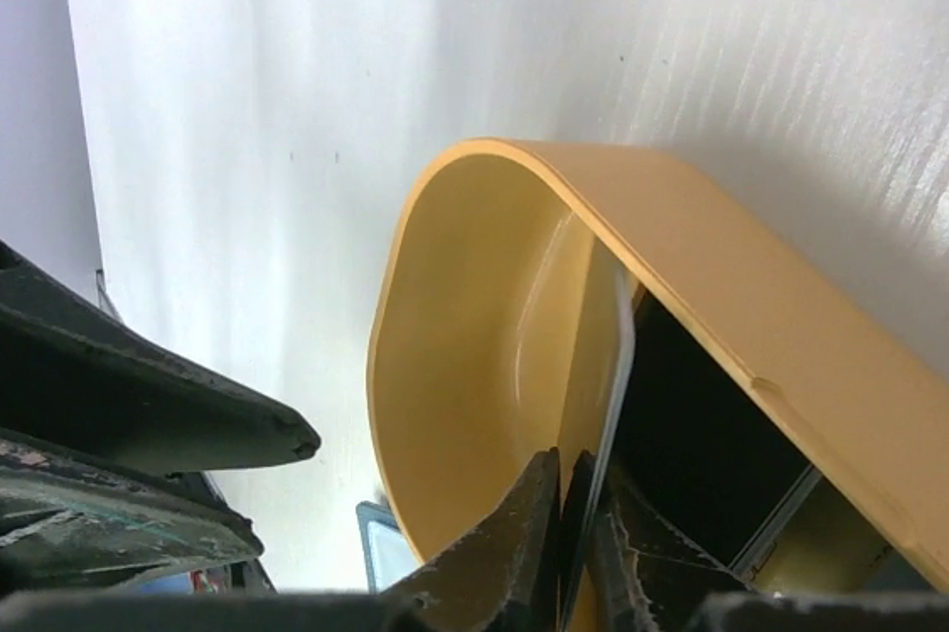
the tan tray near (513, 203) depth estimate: 15.4 centimetres.
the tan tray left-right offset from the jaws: Left: 1.3 centimetres.
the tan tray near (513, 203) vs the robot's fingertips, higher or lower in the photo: Higher.
